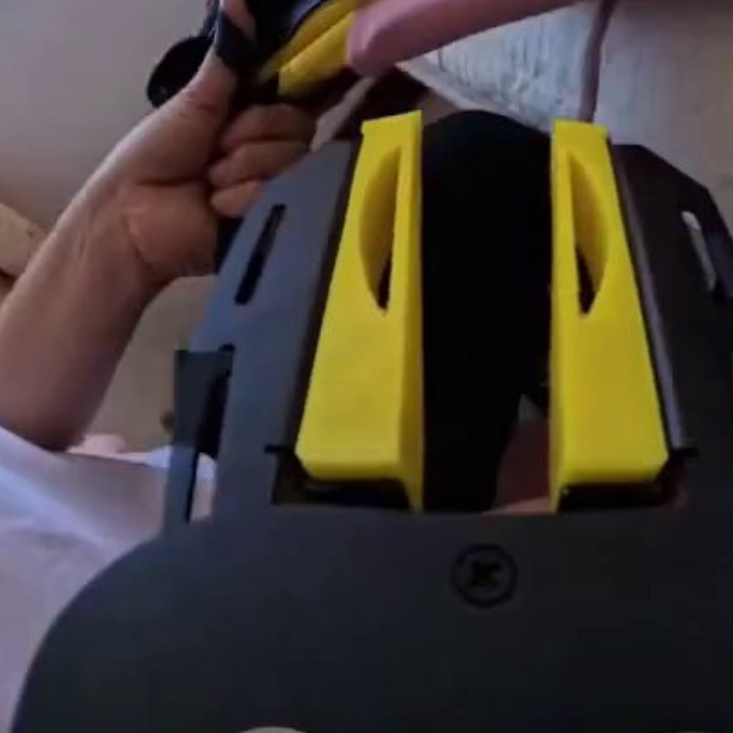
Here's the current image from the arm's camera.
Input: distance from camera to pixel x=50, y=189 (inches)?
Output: It's about 41.1in away.
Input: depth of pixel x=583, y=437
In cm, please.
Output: 6.6cm, roughly.
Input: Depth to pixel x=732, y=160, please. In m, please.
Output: It's roughly 0.161m from the lens.
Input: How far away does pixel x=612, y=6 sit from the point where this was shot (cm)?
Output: It's about 18.5cm away.
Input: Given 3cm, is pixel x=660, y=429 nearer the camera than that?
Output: No
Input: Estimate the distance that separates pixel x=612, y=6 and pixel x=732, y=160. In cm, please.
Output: approx 10.3cm
